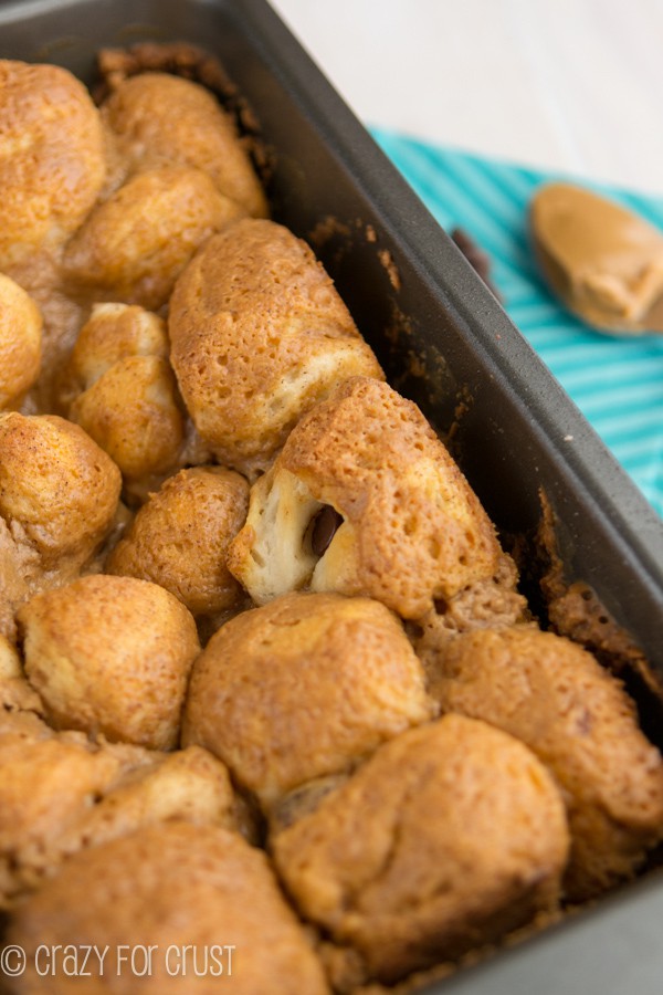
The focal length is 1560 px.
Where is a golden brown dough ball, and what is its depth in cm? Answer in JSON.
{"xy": [429, 848], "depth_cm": 24.5}
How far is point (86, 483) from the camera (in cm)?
30.4
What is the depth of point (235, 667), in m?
0.28
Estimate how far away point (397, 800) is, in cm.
25.1
